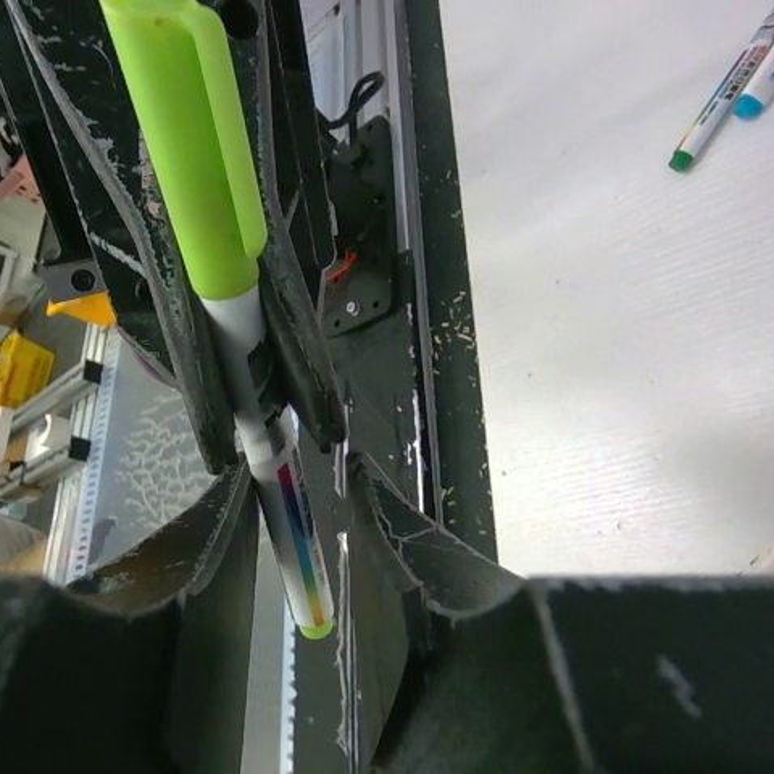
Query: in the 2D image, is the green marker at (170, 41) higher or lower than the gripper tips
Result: Higher.
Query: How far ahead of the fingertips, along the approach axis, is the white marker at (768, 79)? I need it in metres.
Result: 0.234 metres.
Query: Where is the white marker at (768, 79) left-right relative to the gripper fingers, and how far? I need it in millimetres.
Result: Right: 231 millimetres.
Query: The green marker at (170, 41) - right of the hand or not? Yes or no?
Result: No.
